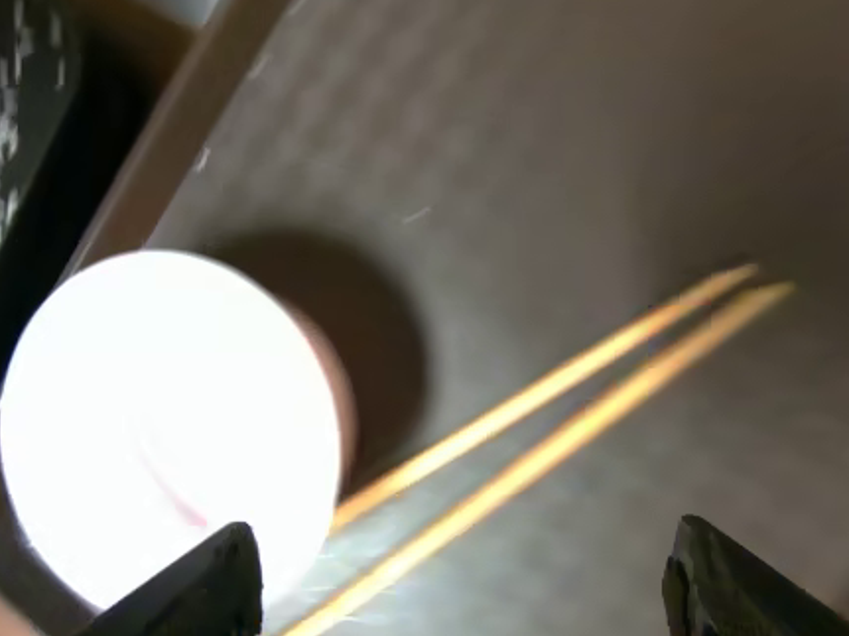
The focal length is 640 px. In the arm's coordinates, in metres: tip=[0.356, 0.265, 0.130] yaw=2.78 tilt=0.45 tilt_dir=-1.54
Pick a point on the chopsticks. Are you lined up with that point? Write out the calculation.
Chopsticks: at (566, 377)
Spot straight below the gripper: (524, 433)
Gap right in the image ~ 0.014 m
Gap up in the image ~ 0.021 m
Image right, in the arm's axes = (cos(yaw), sin(yaw)) = (cos(2.78), sin(2.78)) = (-0.935, 0.354)
Image up, in the arm's axes = (-sin(yaw), cos(yaw)) = (-0.354, -0.935)
Move = gap right * image right + gap up * image up = 0.014 * (-0.935, 0.354) + 0.021 * (-0.354, -0.935) = (-0.021, -0.015) m
New position = tip + move = (0.356, 0.265) + (-0.021, -0.015) = (0.335, 0.250) m
Length of the move = sqrt((-0.021)**2 + (-0.015)**2) = 0.026 m
Lined up (within 0.02 m)? 0.026 >= 0.02, so no
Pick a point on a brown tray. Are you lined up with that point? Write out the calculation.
Brown tray: at (656, 168)
Spot straight below the gripper: (524, 433)
Gap right in the image ~ 0.044 m
Gap up in the image ~ 0.093 m
Image right, in the arm's axes = (cos(yaw), sin(yaw)) = (cos(2.78), sin(2.78)) = (-0.935, 0.354)
Image up, in the arm's axes = (-sin(yaw), cos(yaw)) = (-0.354, -0.935)
Move = gap right * image right + gap up * image up = 0.044 * (-0.935, 0.354) + 0.093 * (-0.354, -0.935) = (-0.074, -0.071) m
New position = tip + move = (0.356, 0.265) + (-0.074, -0.071) = (0.282, 0.194) m
Length of the move = sqrt((-0.074)**2 + (-0.071)**2) = 0.103 m
Lined up (within 0.02 m)? 0.103 >= 0.02, so no
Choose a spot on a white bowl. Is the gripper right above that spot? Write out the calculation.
White bowl: at (164, 424)
Spot straight below the gripper: (524, 433)
Gap right in the image ~ -0.142 m
Gap up in the image ~ 0.000 m
Image right, in the arm's axes = (cos(yaw), sin(yaw)) = (cos(2.78), sin(2.78)) = (-0.935, 0.354)
Image up, in the arm's axes = (-sin(yaw), cos(yaw)) = (-0.354, -0.935)
Move = gap right * image right + gap up * image up = -0.142 * (-0.935, 0.354) + 0.000 * (-0.354, -0.935) = (0.133, -0.050) m
New position = tip + move = (0.356, 0.265) + (0.133, -0.050) = (0.489, 0.215) m
Length of the move = sqrt(0.133**2 + (-0.050)**2) = 0.142 m
Lined up (within 0.02 m)? 0.142 >= 0.02, so no
